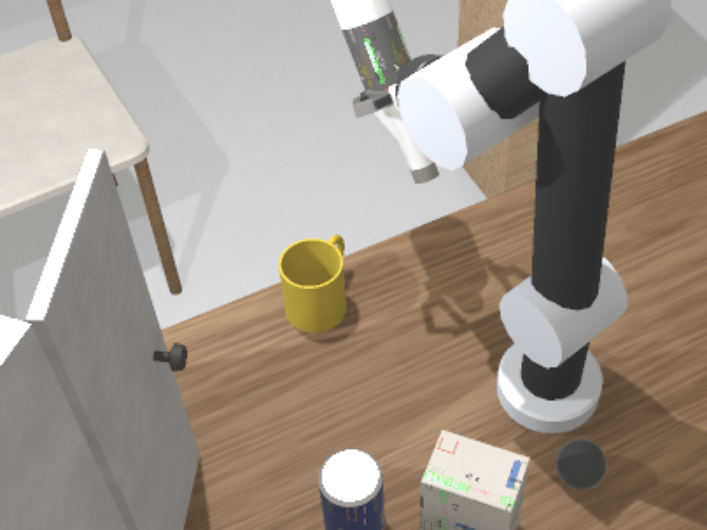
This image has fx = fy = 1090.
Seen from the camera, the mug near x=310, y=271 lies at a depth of 139.6 centimeters.
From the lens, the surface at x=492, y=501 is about 105.1 centimeters away.
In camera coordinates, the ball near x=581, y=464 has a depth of 118.1 centimeters.
